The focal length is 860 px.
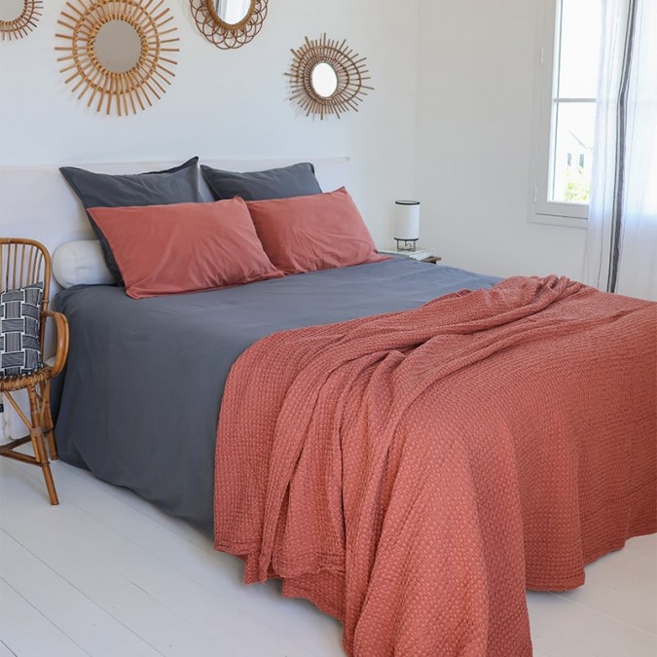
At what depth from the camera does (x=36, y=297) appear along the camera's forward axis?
9.87 feet

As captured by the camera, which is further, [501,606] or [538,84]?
[538,84]

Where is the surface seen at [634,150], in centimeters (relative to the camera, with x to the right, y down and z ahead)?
(148, -86, 416)

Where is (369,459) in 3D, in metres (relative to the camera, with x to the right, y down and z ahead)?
(0.10, 0.31, 2.05)

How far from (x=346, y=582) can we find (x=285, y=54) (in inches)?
119

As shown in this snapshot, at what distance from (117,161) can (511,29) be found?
7.49ft

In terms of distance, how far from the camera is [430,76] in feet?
16.6

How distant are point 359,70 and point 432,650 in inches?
140

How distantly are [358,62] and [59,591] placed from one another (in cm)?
332

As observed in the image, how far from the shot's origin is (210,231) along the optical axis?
339 centimetres

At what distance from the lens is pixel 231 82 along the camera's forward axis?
411 centimetres

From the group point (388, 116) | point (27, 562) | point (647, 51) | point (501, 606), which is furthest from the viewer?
point (388, 116)

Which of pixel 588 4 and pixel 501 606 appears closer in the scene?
pixel 501 606

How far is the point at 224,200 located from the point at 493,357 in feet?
5.31

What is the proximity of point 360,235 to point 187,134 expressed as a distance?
92 centimetres

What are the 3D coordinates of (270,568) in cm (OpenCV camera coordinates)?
(-16, 67, 241)

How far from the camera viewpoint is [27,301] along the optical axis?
297cm

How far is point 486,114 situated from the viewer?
4.83 meters

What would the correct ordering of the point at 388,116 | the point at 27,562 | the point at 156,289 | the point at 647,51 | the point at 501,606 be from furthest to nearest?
the point at 388,116 → the point at 647,51 → the point at 156,289 → the point at 27,562 → the point at 501,606

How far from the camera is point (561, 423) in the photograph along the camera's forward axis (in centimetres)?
228

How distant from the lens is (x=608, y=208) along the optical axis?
4.31m

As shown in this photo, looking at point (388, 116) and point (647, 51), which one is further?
point (388, 116)

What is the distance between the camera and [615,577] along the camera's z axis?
2.50 m
